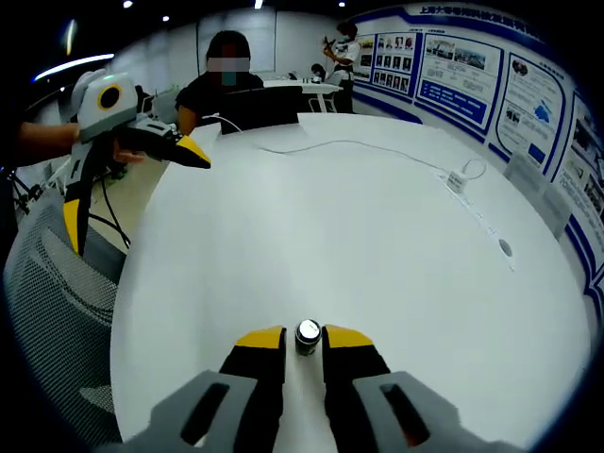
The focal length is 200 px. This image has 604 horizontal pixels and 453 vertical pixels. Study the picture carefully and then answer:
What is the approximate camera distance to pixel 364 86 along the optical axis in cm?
290.7

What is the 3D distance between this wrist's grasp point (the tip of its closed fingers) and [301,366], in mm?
44

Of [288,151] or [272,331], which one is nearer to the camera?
[272,331]

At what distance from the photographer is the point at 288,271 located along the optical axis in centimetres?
19.3

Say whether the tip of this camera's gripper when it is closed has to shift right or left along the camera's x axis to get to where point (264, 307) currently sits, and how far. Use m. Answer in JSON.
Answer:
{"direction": "left", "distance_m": 0.040}

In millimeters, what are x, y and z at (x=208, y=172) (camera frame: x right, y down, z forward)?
(-180, -113, 324)

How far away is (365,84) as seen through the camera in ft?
9.380

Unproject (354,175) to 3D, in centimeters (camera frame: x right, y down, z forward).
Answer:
(8.4, -10.0, 32.4)

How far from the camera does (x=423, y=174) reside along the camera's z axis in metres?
0.357

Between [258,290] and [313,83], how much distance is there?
2.542 metres

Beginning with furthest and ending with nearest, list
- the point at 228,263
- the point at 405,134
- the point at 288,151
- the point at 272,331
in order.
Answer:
the point at 405,134 → the point at 288,151 → the point at 228,263 → the point at 272,331

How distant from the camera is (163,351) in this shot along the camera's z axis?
123 millimetres

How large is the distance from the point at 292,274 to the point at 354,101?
4454 millimetres

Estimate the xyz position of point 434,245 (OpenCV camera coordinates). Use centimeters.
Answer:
(17.0, 1.6, 22.2)

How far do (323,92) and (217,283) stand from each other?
2.146 m

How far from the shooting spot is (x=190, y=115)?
63.1 centimetres

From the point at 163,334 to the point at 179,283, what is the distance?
5.9cm

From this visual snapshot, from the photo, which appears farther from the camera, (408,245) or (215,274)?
(408,245)

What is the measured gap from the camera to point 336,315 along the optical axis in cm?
16.3

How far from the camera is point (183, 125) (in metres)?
0.656

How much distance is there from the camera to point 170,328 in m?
0.139

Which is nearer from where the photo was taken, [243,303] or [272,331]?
[272,331]

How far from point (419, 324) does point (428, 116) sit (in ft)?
9.065

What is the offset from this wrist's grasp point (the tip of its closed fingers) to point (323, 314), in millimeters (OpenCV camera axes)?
(12, 9, 38)

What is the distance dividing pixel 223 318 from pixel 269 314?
43 mm

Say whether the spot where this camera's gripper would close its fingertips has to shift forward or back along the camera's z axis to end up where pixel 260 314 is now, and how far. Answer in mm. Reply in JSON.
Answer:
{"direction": "forward", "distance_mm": 36}

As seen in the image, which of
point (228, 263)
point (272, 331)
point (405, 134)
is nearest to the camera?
point (272, 331)
